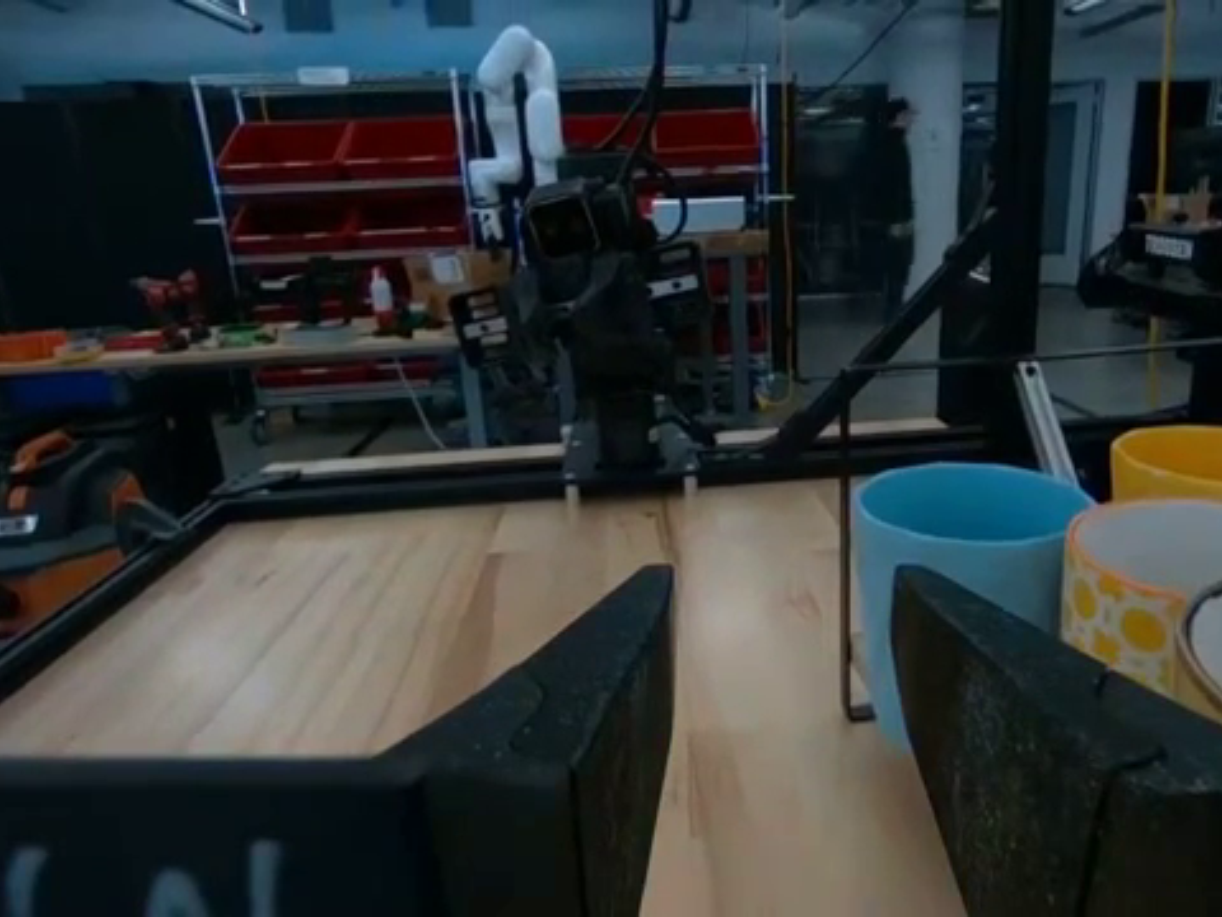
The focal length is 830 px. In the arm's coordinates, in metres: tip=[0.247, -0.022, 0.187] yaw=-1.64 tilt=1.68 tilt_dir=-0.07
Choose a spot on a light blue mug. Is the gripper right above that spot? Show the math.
Light blue mug: pixel (940, 508)
Where the gripper would land: below the image
Gap right in the image ≈ 0.078 m
Gap up in the image ≈ 0.230 m
Image right, in the arm's axes = (cos(yaw), sin(yaw)) = (cos(-1.64), sin(-1.64)) = (-0.069, -0.998)
Image up, in the arm's axes = (-sin(yaw), cos(yaw)) = (0.998, -0.069)
Move = gap right × image right + gap up × image up = 0.078 × (-0.069, -0.998) + 0.230 × (0.998, -0.069) = (0.224, -0.094) m
Target = tip + move = (0.247, -0.022) + (0.224, -0.094) = (0.471, -0.116) m
Length of the move = √(0.224² + (-0.094)²) = 0.243 m
Lined up (within 0.02 m)? 0.243 ≥ 0.02, so no
